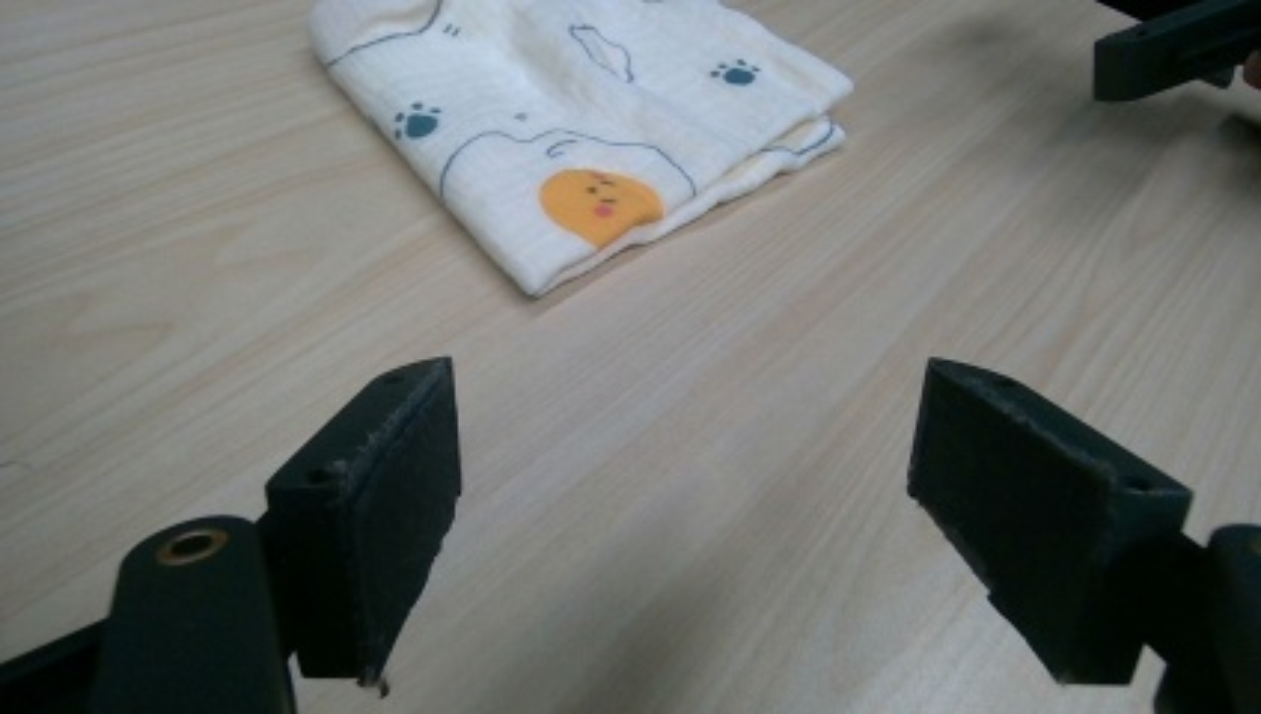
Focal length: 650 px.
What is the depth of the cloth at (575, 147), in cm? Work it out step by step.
True size ≈ 14.9 cm
Opposite edges: (397, 147), (834, 147)
Size in pixels = 834 − 397 = 437 px
Distance = focal length × true size / size in pixels = 650 × 14.9 / 437 = 22.2 cm
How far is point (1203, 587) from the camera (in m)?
0.06
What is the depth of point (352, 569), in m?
0.07
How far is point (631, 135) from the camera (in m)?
0.21
